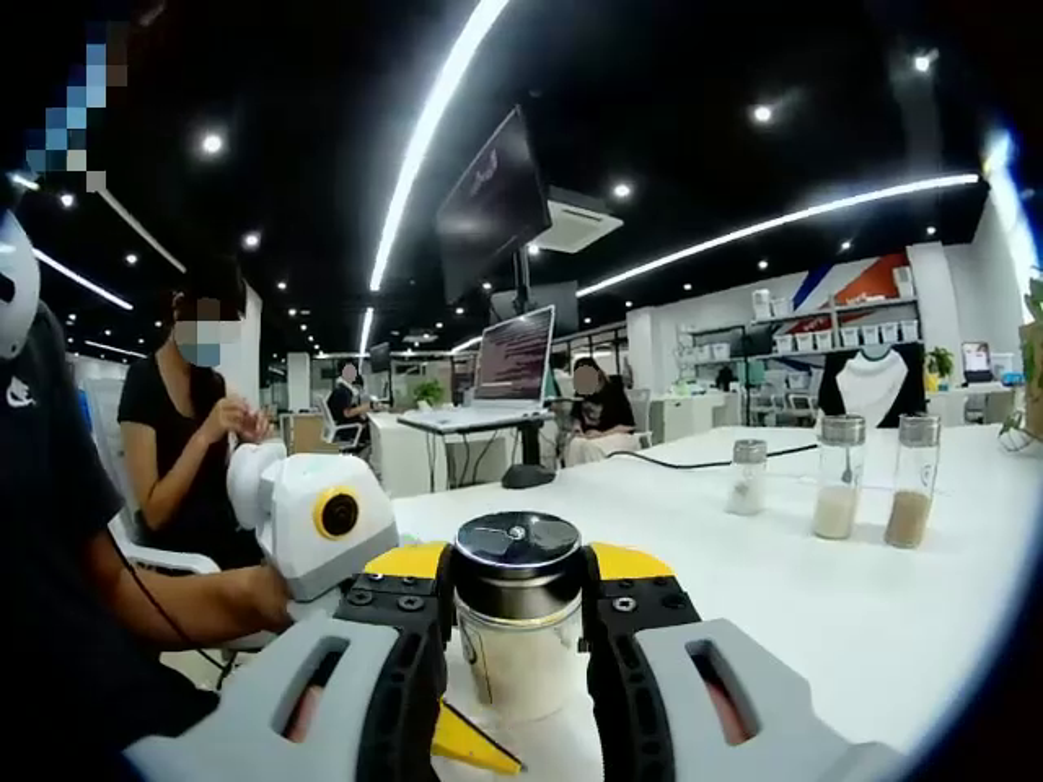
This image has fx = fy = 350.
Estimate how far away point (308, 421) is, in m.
4.326
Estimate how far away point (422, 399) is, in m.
3.109
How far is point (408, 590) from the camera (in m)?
0.073
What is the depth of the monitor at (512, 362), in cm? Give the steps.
Real span ≈ 21.9 cm
Edges: (507, 399), (519, 317)
Span in the image = √((519 − 507)² + (399 − 317)²) = 83 px
Distance from the camera = focal length × real span ÷ span in the image = 350 × 21.9 ÷ 83 = 92.3 cm
